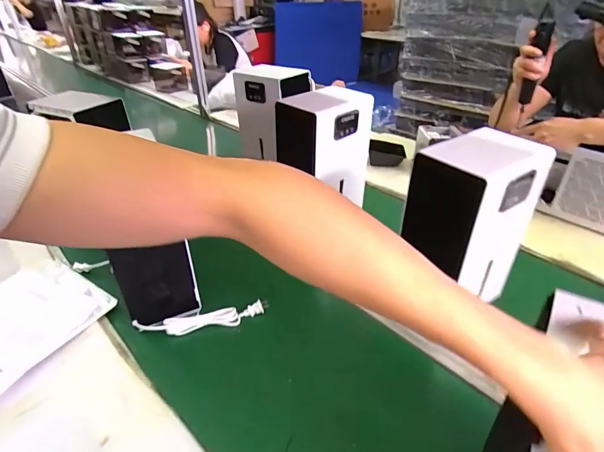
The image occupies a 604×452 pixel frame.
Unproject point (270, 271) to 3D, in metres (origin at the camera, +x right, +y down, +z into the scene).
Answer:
(-0.070, 0.101, 0.850)

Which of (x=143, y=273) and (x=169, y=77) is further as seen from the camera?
(x=169, y=77)

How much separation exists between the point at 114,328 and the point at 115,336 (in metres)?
0.039

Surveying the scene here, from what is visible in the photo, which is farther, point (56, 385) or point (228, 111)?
point (228, 111)

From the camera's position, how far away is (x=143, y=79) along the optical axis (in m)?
2.574

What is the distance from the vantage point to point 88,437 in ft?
1.958

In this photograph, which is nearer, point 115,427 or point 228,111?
point 115,427

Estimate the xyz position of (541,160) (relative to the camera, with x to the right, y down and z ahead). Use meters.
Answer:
(0.407, -0.111, 0.645)

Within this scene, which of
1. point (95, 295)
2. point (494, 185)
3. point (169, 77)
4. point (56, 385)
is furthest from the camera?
point (169, 77)

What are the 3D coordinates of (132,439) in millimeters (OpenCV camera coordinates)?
(-264, 332, 591)

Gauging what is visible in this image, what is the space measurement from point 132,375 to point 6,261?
2.029 feet

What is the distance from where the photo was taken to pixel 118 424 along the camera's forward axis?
1.992 ft

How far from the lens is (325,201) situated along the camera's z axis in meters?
0.275

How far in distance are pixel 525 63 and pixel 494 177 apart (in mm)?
578

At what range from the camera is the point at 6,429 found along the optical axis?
0.599 meters

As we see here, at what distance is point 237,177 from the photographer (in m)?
0.276

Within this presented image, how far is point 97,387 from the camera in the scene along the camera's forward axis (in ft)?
2.171

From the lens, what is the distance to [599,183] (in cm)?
97.1

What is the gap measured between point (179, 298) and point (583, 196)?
1046mm

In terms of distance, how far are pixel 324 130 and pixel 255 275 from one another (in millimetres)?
368

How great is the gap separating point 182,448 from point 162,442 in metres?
0.035

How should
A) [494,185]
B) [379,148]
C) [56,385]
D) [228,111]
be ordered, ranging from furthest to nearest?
1. [228,111]
2. [379,148]
3. [56,385]
4. [494,185]

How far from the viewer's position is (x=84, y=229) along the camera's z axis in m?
0.241
